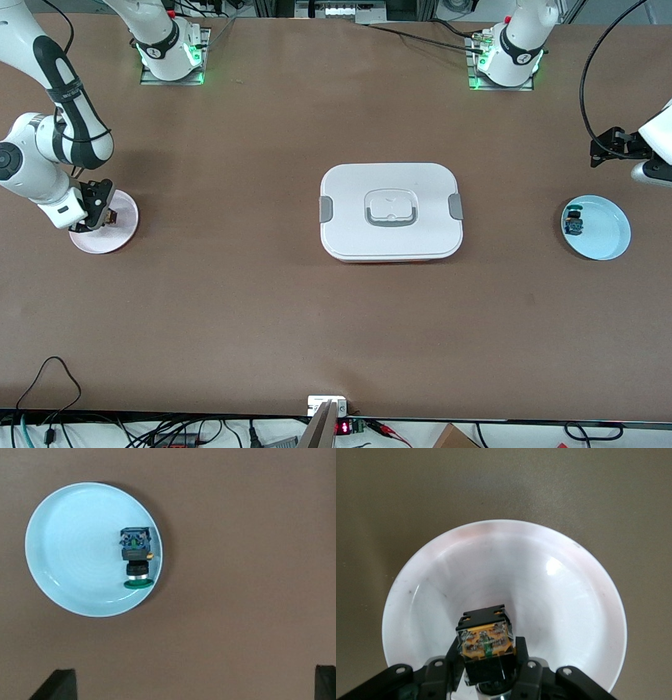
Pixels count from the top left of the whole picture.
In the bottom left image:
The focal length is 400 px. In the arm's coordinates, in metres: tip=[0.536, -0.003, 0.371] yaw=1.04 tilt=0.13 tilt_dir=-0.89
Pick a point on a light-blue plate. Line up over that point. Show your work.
Light-blue plate: pixel (70, 564)
Where the gripper would land: (228, 509)
Gap right in the picture ~ -0.219 m
Gap up in the picture ~ -0.073 m
Picture right, in the arm's axes = (cos(yaw), sin(yaw)) = (cos(1.04), sin(1.04)) = (0.506, 0.862)
Picture up, in the arm's axes = (-sin(yaw), cos(yaw)) = (-0.862, 0.506)
Move = gap right * picture right + gap up * picture up = -0.219 * (0.506, 0.862) + (-0.073) * (-0.862, 0.506) = (-0.048, -0.226) m
New position = tip + move = (0.536, -0.003) + (-0.048, -0.226) = (0.488, -0.229) m
Length of the move = sqrt((-0.048)**2 + (-0.226)**2) = 0.231 m
Lined up to begin with (within 0.02 m)? 0.231 >= 0.02, so no
